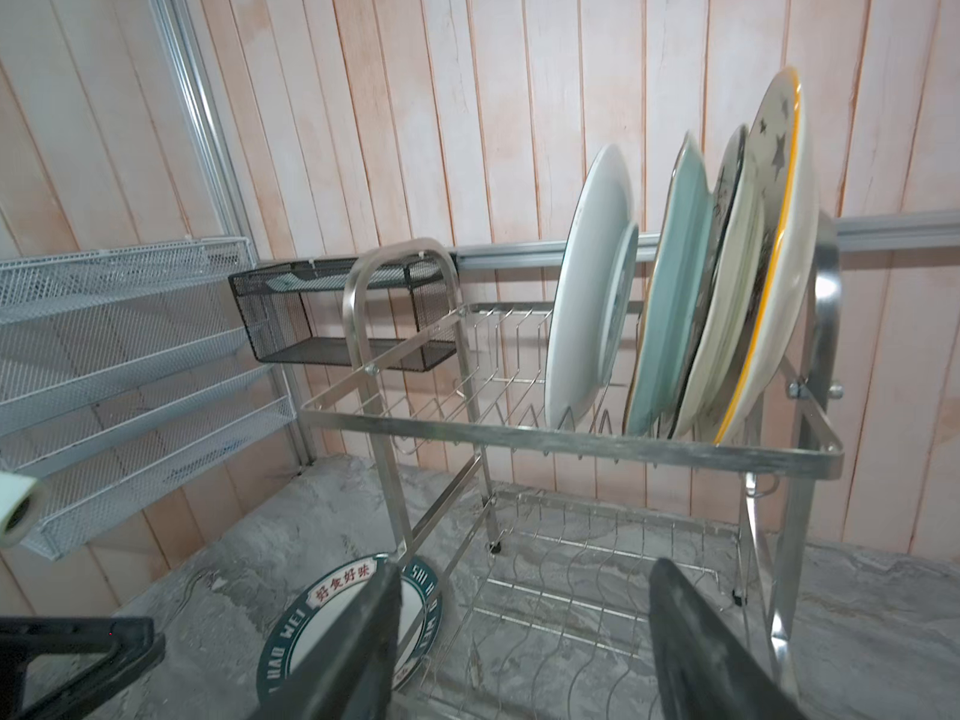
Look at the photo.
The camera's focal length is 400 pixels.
[request] Is the gripper lined up with the dish rack at pixel 568,438 to within 1 inch? (Y/N)
[reply] N
[request] please estimate depth for the dish rack at pixel 568,438
[reply] Approx. 8.4 inches
